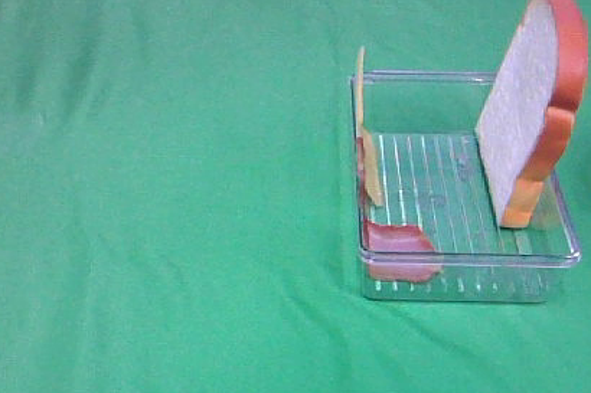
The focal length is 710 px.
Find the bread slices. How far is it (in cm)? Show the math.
Position in the image: (522, 111)
Opposite edges: (493, 206), (575, 2)
Apparent span = √((575 - 493)² + (206 - 2)²) = 220 px
Real span ≈ 14.1 cm
Distance = focal length × real span / apparent span = 710 × 14.1 / 220 = 45.5 cm
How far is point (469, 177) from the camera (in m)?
0.54
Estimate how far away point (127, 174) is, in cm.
53.4
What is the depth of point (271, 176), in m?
0.54
